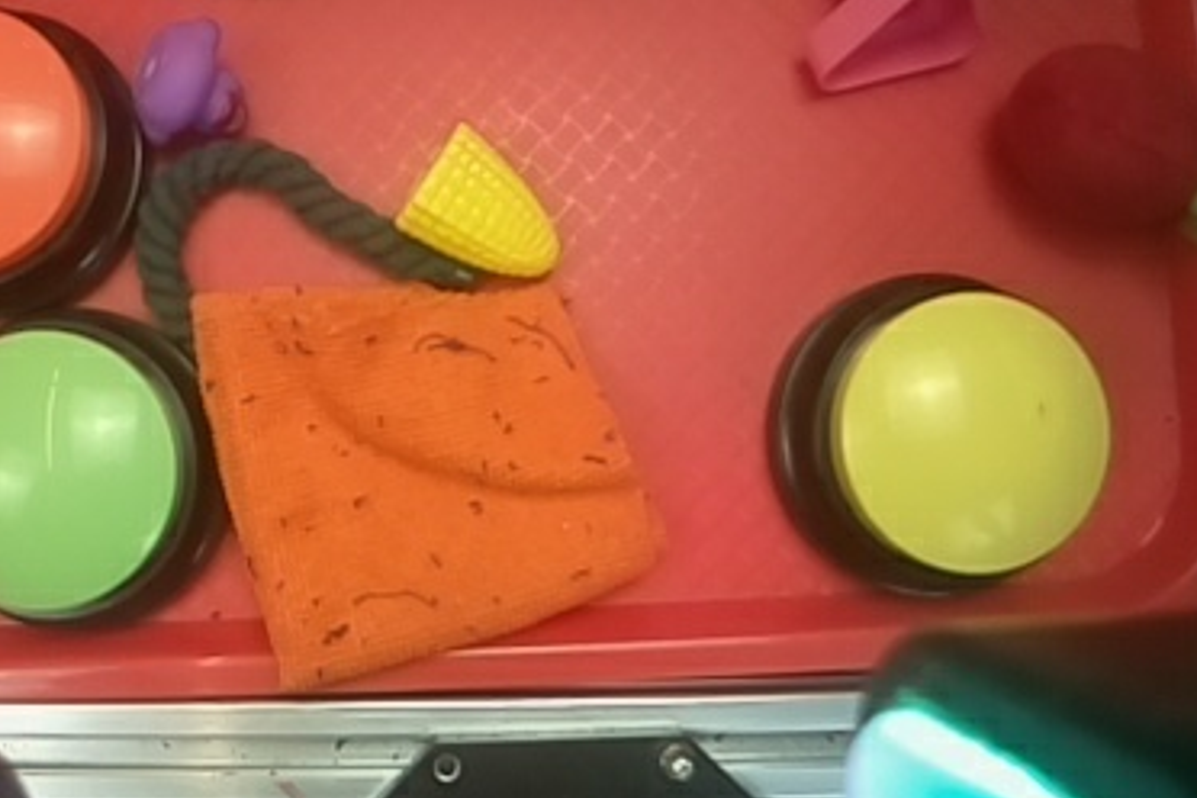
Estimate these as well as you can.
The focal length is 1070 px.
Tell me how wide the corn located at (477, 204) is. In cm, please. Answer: 2.8
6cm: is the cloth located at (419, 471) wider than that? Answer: Yes
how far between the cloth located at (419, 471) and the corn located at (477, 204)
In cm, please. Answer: 7.0
